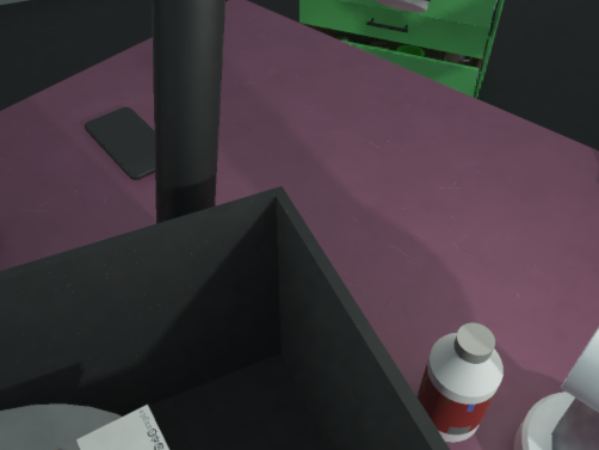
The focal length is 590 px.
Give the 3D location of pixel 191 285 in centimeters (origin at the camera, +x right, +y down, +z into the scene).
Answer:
(-8.4, 4.7, 46.4)

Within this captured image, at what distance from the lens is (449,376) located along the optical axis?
1.559 ft

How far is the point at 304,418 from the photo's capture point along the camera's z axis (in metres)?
0.546

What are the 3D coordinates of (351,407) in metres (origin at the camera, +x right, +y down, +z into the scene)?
(0.037, 0.130, 0.421)

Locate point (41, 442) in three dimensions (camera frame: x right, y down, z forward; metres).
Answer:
(-0.189, 0.159, 0.438)

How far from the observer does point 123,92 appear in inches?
35.87

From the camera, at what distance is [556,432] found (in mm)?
489

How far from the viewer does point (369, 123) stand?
861mm

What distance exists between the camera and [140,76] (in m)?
0.941

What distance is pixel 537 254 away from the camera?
688 mm

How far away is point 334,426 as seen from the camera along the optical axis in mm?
483

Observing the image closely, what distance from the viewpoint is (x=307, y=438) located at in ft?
1.747
